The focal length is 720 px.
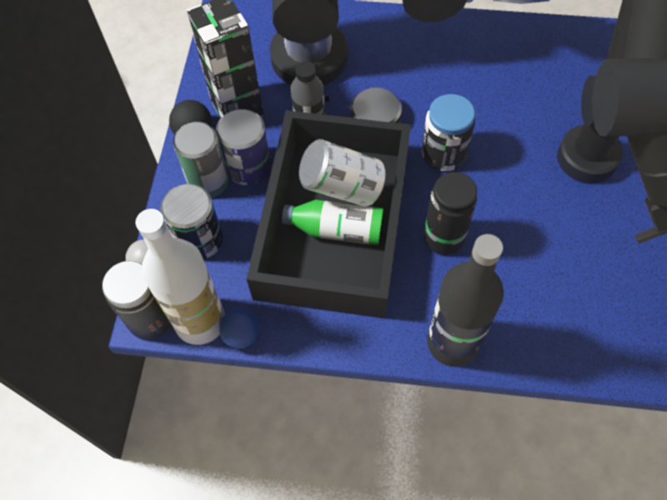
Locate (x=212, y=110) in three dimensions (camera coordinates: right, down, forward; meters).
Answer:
(-0.210, -0.241, 1.245)

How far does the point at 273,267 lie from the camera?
110.3 centimetres

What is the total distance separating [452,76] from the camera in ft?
4.160

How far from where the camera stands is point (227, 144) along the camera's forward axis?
1.080 metres

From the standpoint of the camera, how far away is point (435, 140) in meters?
1.111

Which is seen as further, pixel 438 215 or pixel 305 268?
pixel 305 268

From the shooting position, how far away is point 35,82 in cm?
127.3

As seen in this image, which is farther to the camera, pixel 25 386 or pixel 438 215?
pixel 25 386

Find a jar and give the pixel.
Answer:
[450,212]

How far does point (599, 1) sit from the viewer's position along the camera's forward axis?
2.606 metres

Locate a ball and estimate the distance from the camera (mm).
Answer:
(238, 328), 1003 mm

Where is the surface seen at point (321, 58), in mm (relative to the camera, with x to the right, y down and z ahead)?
(-21, -330, 1244)

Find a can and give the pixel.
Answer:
[201, 157]

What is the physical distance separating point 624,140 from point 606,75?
55.8cm

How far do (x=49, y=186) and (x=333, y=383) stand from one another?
3.131ft

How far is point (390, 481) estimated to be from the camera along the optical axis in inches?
73.29

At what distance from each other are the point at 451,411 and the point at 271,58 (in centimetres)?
111.3

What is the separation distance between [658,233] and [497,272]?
1.132 feet

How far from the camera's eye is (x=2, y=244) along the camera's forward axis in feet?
3.977

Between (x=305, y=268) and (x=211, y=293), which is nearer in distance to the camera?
(x=211, y=293)
